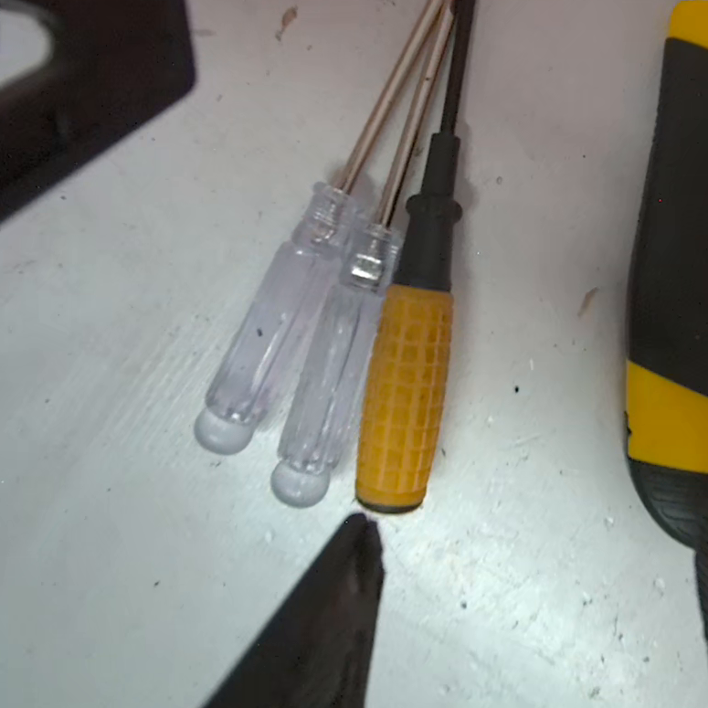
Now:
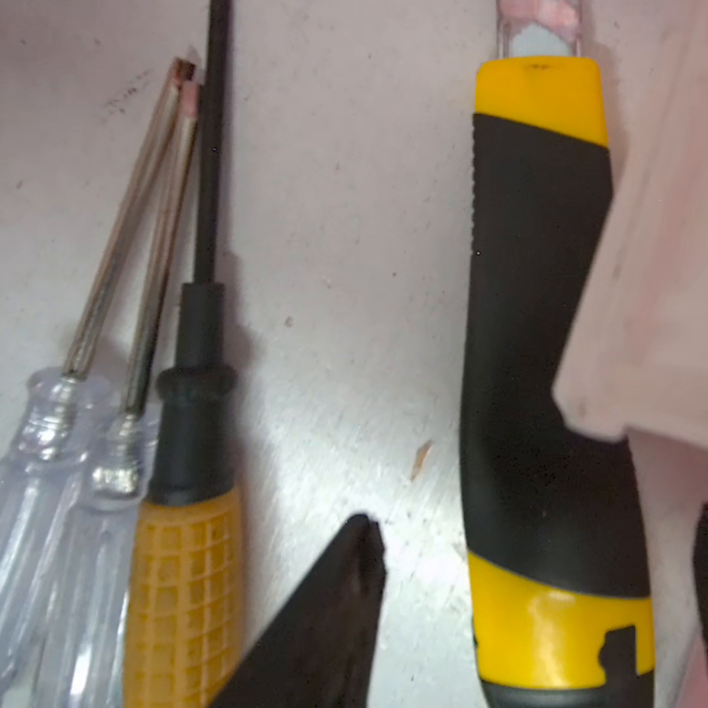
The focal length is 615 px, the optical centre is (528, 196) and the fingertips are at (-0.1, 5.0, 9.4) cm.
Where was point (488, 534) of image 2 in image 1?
[647, 343]
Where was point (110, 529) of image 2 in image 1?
[360, 304]
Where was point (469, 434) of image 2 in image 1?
[639, 270]
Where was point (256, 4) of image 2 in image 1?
out of view
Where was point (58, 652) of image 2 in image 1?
[310, 392]
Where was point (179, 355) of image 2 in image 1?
[424, 186]
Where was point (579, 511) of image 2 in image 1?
out of view
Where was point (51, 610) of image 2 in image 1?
[309, 359]
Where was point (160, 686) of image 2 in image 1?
[398, 417]
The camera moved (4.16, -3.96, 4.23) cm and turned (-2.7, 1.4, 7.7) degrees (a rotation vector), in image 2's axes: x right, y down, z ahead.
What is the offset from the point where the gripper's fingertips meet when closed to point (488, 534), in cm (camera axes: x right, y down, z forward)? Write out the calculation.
Same point in image 1: (647, 343)
Lens distortion: small
Corrected for the turn = (647, 343) rotated by (2.7, -1.4, -7.7) degrees = (647, 296)
Shift in y = 296 − 534 = -238 px
Pixels from centre = 296 − 196 = 100 px
Depth = (focal length × move down − pixels from centre × move ahead) / shift = (615 × (-3.96) − 100 × 4.23) / (-238) = (-2435.4 − 423) / (-238) = -2858.4 / (-238) = 12.0 cm
Right of the camera ≈ -0.8 cm
Down from the camera ≈ 6.2 cm
Offset = (right, down, depth) − fingertips = (-0.8, 6.2, 12.0) − (-0.1, 5.0, 9.4) = (-0.7, 1.2, 2.6) cm
Is that point where the fingertips would close? no
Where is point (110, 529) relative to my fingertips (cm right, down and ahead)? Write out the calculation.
Same point in image 1: (360, 304)
Lens distortion: small
Corrected for the turn = (360, 304) rotated by (2.7, -1.4, -7.7) degrees = (359, 297)
Shift in x = 359 − 110 = 249 px
Pixels from centre = 359 − 528 = -169 px
Depth = (focal length × move right − pixels from centre × move ahead) / shift = (615 × 4.16 − (-169) × 4.23) / 249 = (2558.4 − (-714.87)) / 249 = 3273.27 / 249 = 13.1 cm
Right of the camera ≈ -8.9 cm
Down from the camera ≈ 6.6 cm
Offset = (right, down, depth) − fingertips = (-8.9, 6.6, 13.1) − (-0.1, 5.0, 9.4) = (-8.8, 1.6, 3.7) cm
Is that point where the fingertips would close? no
